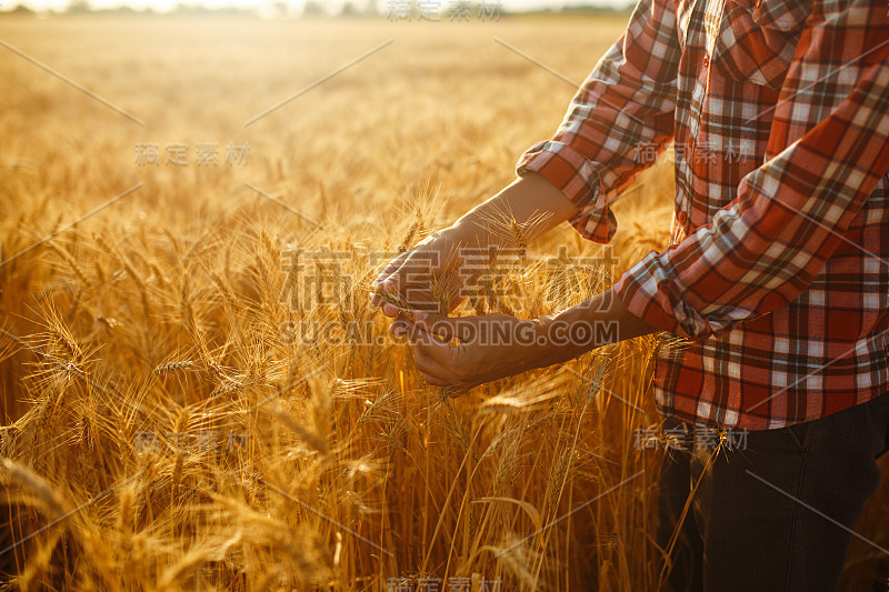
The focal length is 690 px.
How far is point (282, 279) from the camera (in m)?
0.82
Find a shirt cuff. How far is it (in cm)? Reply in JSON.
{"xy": [572, 186], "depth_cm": 74.6}
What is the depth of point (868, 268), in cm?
58.1
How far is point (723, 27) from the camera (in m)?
0.60
